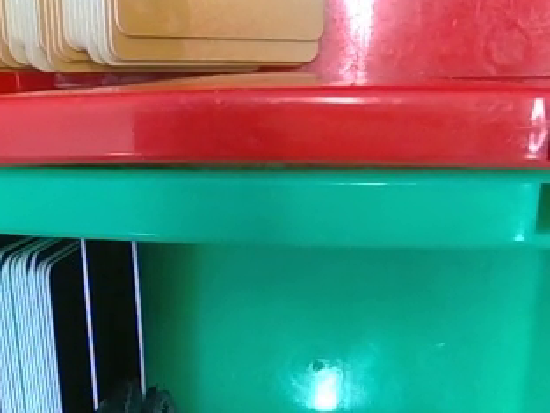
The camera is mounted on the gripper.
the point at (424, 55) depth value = 0.167 metres
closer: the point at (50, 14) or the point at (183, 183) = the point at (183, 183)
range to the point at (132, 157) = 0.101 metres
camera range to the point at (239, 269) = 0.181 metres
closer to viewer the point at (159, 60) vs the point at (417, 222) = the point at (417, 222)
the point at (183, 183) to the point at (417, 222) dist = 0.033 metres
